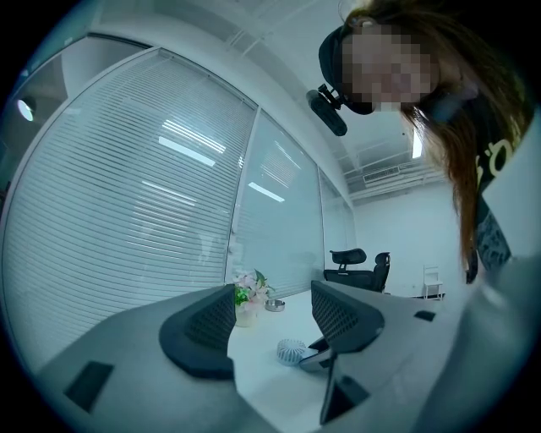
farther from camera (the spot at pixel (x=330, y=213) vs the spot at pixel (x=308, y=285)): spot at pixel (x=330, y=213)
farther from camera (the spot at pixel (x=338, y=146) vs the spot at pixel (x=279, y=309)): spot at pixel (x=338, y=146)
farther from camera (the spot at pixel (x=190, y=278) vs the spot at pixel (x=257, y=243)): spot at pixel (x=257, y=243)
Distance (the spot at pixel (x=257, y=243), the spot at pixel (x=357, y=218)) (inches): 133.5
